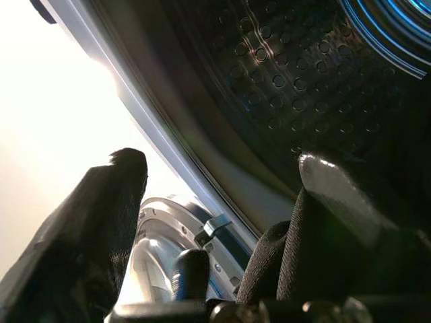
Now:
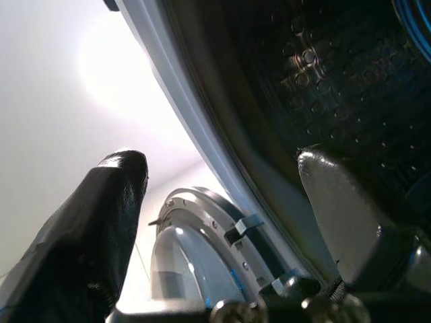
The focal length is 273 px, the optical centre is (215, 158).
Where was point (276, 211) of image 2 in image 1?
[242, 208]
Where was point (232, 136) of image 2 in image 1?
[189, 138]
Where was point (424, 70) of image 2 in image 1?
[370, 57]
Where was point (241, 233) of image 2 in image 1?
[210, 234]
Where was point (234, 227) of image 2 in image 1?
[203, 230]
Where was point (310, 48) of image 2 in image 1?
[262, 45]
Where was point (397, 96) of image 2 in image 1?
[349, 84]
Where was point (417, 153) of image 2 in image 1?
[373, 135]
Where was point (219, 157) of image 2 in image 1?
[179, 161]
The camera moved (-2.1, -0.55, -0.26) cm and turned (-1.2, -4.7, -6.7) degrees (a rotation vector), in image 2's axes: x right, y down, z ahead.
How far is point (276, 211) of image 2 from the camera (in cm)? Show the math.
In image 1: (242, 208)
Lens distortion: small
Without the rotation = (242, 208) rotated by (1.2, 4.7, 6.7) degrees = (259, 207)
Disparity in x = 259 − 276 = -17 px
Pixels from centre = 259 − 215 = 44 px
Depth = (focal length × move right − pixels from centre × move ahead) ÷ disparity = (273 × (-2.1) − 44 × (-0.26)) ÷ (-17) = (-573.3 − (-11.44)) ÷ (-17) = -561.86 ÷ (-17) = 33.1 cm
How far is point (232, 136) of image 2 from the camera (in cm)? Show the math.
In image 1: (189, 138)
Lens distortion: small
Without the rotation = (189, 138) rotated by (1.2, 4.7, 6.7) degrees = (214, 131)
Disparity in x = 214 − 232 = -18 px
Pixels from centre = 214 − 215 = -1 px
Depth = (focal length × move right − pixels from centre × move ahead) ÷ disparity = (273 × (-2.1) − (-1) × (-0.26)) ÷ (-18) = (-573.3 − 0.26) ÷ (-18) = -573.56 ÷ (-18) = 31.9 cm
